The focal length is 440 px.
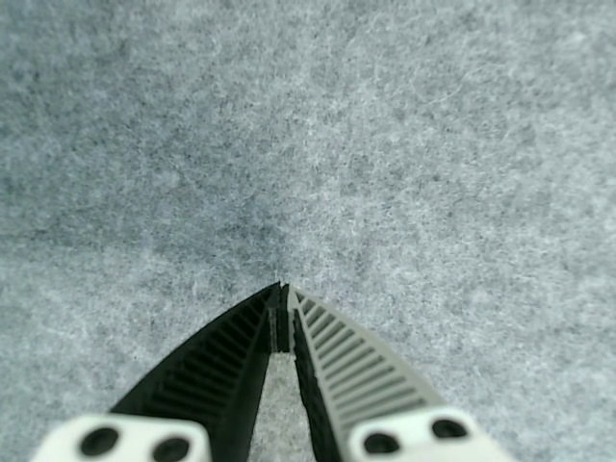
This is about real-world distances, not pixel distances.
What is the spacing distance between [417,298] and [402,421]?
0.228 ft

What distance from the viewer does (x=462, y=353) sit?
0.465ft

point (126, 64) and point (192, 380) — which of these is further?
point (126, 64)

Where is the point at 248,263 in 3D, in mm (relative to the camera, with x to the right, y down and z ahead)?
(-16, 11, 137)

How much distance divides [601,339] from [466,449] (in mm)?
101

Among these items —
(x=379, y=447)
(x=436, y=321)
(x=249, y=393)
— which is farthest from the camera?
(x=436, y=321)

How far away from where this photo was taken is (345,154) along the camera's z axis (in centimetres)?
13.0

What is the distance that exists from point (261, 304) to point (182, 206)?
0.039 meters

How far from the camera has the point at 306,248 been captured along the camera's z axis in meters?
0.136

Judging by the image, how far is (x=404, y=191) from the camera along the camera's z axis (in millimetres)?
132

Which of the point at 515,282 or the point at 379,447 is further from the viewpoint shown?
the point at 515,282

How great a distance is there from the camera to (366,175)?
13.1 centimetres

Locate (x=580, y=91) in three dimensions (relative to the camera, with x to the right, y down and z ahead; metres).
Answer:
(0.079, -0.038, 0.124)

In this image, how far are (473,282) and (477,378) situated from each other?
33mm

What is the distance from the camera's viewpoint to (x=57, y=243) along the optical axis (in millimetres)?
134

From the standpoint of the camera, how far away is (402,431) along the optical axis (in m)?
0.071

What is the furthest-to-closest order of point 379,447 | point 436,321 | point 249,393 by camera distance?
point 436,321 > point 249,393 > point 379,447

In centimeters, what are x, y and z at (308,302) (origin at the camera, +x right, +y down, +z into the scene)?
(0.2, 2.0, 11.7)

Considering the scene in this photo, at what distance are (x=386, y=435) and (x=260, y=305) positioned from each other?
0.057 m

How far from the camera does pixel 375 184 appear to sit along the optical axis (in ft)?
0.432

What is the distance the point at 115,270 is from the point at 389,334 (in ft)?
0.291

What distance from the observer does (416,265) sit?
13.6 cm

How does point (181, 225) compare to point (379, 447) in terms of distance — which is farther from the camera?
point (181, 225)
